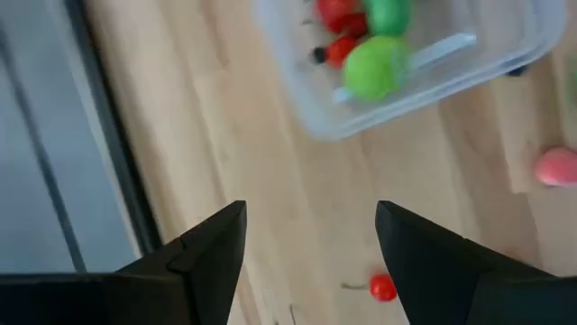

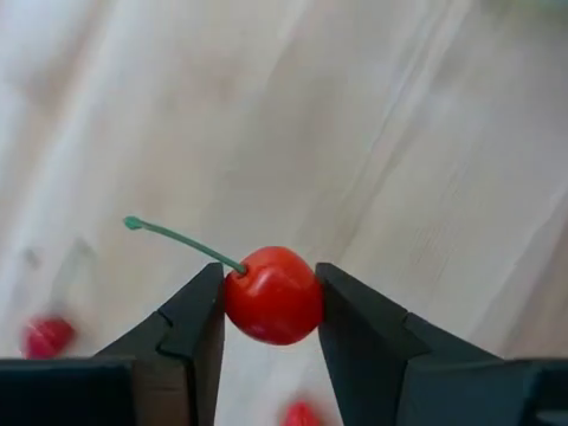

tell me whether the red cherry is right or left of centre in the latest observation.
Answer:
Left
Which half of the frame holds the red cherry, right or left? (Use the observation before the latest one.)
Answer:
Right
